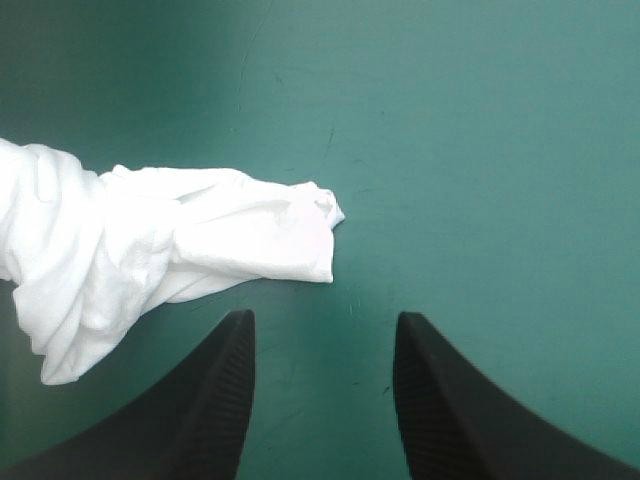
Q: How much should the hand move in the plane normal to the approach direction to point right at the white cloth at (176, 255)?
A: left: 9.2 cm, then down: 6.1 cm
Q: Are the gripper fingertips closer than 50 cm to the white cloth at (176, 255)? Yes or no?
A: yes
